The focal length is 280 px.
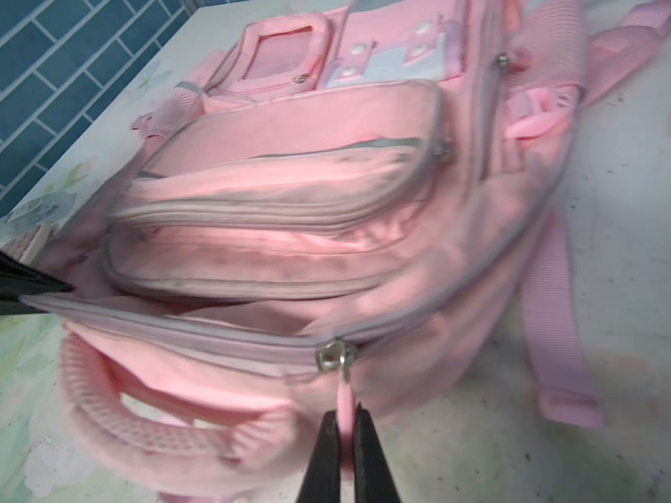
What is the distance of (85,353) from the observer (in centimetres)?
12.3

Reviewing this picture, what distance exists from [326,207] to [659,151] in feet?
0.760

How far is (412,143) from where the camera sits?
13.5 cm

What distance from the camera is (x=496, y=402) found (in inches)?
6.01

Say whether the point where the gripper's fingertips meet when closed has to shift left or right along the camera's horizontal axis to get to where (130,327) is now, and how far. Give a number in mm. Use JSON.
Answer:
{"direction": "left", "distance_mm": 83}

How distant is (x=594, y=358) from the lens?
0.147m

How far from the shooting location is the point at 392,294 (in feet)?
0.344

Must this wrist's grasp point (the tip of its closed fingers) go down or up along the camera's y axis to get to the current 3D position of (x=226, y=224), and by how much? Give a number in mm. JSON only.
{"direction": "up", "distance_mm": 67}

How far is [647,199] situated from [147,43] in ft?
2.860

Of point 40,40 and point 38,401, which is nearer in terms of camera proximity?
point 38,401

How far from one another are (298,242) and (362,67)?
16.1 centimetres

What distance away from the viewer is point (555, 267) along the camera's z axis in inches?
6.80

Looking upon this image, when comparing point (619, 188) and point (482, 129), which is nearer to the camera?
point (482, 129)

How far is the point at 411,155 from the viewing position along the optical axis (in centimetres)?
13.0

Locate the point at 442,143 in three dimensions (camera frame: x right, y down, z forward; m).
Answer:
(0.053, -0.050, 0.141)

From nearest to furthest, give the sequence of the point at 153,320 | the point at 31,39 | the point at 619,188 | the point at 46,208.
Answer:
the point at 153,320
the point at 619,188
the point at 46,208
the point at 31,39

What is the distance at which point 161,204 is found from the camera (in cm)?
16.3

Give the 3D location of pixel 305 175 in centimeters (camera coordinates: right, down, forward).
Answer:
(-1.4, -3.3, 13.8)

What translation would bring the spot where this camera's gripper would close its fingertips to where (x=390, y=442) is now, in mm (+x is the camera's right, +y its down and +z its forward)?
(31, 51, 69)

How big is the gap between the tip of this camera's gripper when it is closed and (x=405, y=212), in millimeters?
83

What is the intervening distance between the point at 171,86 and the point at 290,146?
47.7 cm

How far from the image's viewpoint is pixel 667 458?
0.398 ft

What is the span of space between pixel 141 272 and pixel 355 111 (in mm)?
147

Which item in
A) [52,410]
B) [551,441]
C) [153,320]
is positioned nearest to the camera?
[153,320]

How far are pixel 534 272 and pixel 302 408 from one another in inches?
6.38

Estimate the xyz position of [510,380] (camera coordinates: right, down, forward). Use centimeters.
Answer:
(9.9, 6.9, 15.5)

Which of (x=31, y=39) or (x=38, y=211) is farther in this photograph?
(x=31, y=39)
